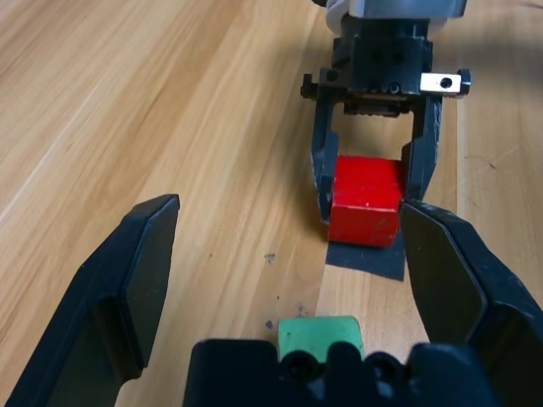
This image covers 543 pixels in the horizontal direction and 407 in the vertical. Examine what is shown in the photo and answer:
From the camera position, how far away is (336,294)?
0.239m

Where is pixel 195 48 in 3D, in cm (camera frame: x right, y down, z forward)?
(-7.4, -15.0, 37.2)

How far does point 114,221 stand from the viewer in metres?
0.269

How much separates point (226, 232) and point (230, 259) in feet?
0.066

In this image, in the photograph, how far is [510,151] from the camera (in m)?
0.297

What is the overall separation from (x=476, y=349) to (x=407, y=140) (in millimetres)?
245

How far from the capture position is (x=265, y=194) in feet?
0.919

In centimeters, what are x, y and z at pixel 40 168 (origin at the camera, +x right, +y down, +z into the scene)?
(-17.8, -2.7, 29.4)

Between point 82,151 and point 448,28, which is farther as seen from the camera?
point 448,28

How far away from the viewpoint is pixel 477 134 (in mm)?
307

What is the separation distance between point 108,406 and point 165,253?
0.039 metres

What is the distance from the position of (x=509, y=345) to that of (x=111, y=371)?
8.0 centimetres

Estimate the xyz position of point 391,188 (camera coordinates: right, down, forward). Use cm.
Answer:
(6.8, -0.9, 22.5)

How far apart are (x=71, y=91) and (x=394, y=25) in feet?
0.912

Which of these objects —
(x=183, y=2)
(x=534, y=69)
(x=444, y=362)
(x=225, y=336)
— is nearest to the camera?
(x=444, y=362)

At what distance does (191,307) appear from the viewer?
236 millimetres

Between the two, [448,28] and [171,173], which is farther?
[448,28]

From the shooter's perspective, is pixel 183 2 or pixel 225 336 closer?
pixel 225 336

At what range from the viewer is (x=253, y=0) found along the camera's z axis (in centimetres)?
41.7

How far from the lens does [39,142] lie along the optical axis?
1.012ft

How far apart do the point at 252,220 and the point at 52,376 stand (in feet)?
0.683

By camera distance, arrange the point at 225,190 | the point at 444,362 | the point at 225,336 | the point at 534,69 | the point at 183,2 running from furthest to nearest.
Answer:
the point at 183,2
the point at 534,69
the point at 225,190
the point at 225,336
the point at 444,362

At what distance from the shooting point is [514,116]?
0.317m
